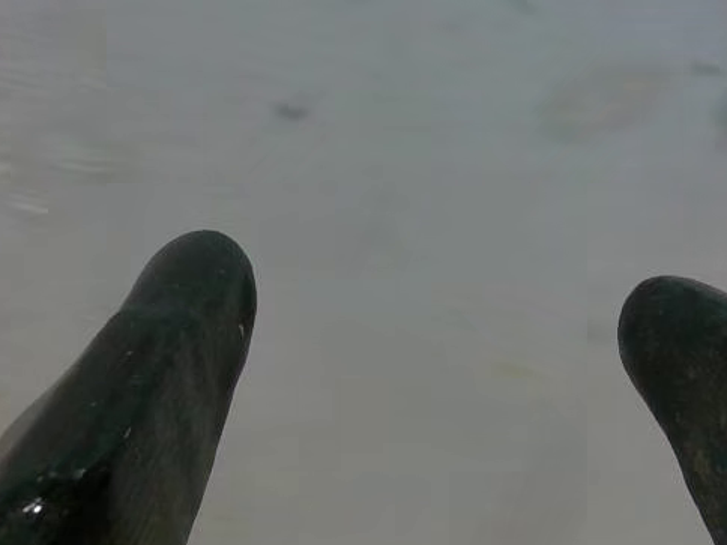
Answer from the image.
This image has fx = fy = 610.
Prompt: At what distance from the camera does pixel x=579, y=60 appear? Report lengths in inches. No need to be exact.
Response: I'd say 13 inches.

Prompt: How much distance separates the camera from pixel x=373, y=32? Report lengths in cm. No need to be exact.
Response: Pixel x=373, y=32 sits about 30 centimeters away.

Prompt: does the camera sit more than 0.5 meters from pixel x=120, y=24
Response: no

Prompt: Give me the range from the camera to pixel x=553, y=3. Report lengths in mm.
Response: Maybe 301 millimeters.

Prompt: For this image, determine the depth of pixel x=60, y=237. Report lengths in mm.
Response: I'd estimate 333 millimeters.

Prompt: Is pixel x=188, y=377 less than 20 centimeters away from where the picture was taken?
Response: yes

